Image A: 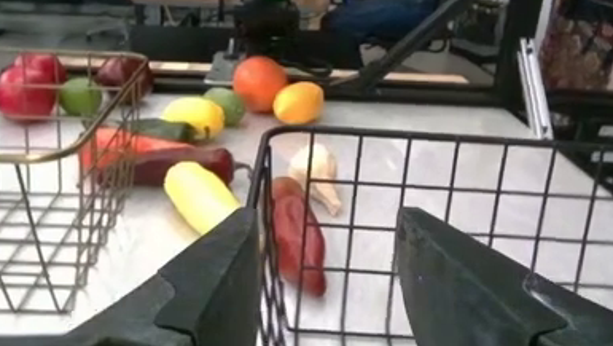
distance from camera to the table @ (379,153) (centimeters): 59.4
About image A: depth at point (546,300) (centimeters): 6.8
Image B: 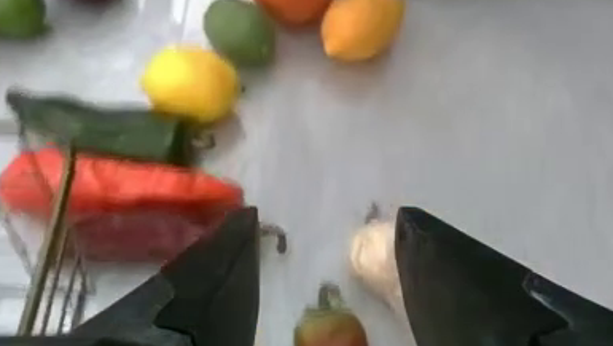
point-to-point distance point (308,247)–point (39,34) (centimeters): 28.0
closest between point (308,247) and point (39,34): point (308,247)
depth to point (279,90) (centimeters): 39.1
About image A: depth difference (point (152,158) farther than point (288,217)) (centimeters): 7.6
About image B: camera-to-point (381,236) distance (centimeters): 31.9
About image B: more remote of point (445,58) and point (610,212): point (445,58)
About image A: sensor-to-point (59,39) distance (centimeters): 418.1
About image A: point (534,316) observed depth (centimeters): 6.4
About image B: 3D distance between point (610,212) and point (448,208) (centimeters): 11.1
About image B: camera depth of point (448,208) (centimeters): 35.1
